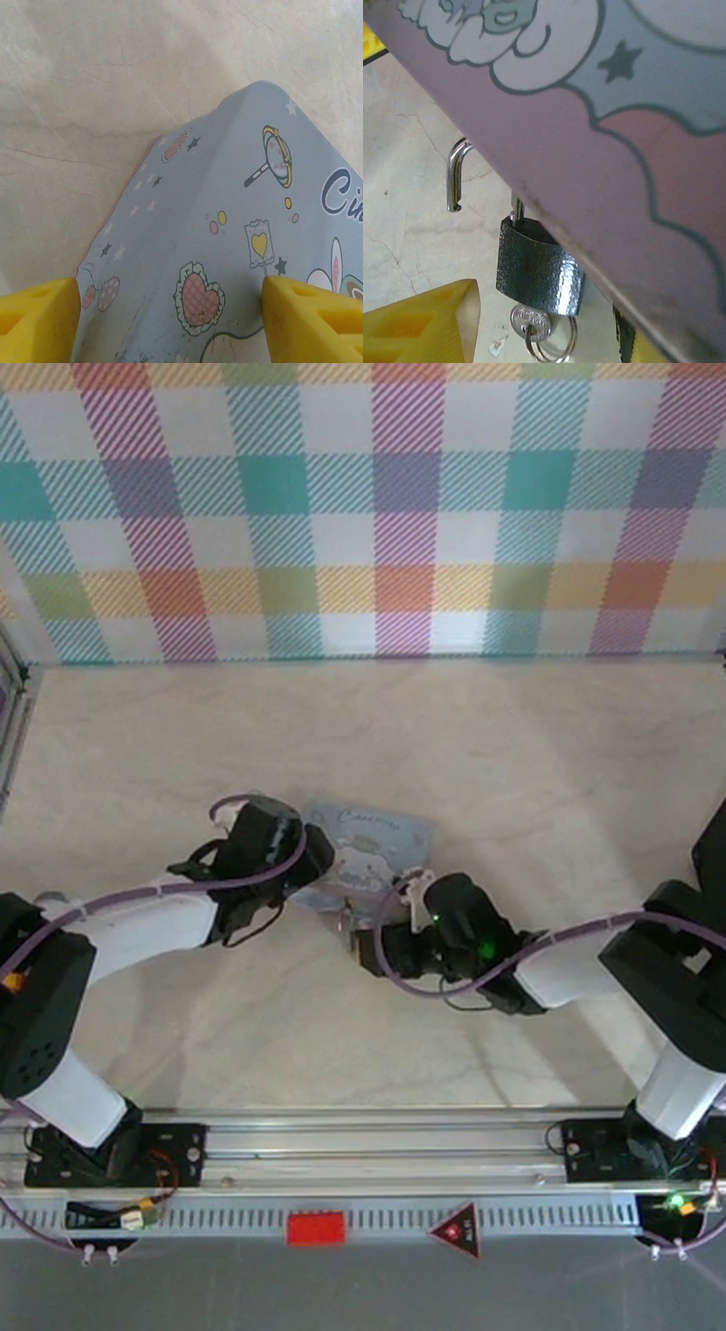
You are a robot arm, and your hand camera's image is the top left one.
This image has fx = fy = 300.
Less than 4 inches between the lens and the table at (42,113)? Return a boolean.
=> False
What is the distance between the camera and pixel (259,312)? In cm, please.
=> 9.6 centimeters.
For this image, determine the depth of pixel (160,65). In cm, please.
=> 17.2 centimeters.
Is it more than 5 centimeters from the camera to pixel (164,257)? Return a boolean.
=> True
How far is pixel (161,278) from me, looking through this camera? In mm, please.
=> 79 millimeters.
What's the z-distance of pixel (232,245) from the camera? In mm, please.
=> 93 millimeters.
